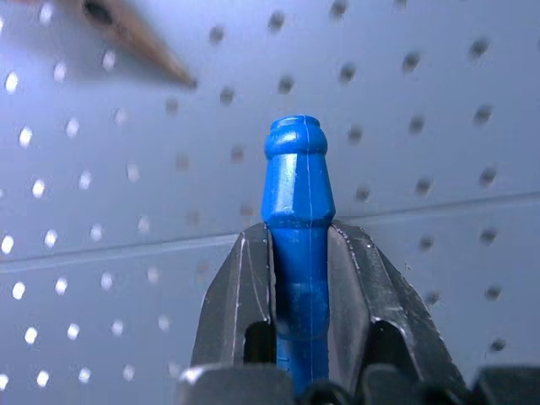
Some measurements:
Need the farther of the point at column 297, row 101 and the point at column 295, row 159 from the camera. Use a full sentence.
Out of the point at column 297, row 101 and the point at column 295, row 159, the one further from the camera is the point at column 297, row 101.
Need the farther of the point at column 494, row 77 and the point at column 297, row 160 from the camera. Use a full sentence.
Out of the point at column 494, row 77 and the point at column 297, row 160, the one further from the camera is the point at column 494, row 77.
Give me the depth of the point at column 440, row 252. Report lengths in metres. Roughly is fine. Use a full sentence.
Relative to the camera, the point at column 440, row 252 sits at a depth of 0.14 m.
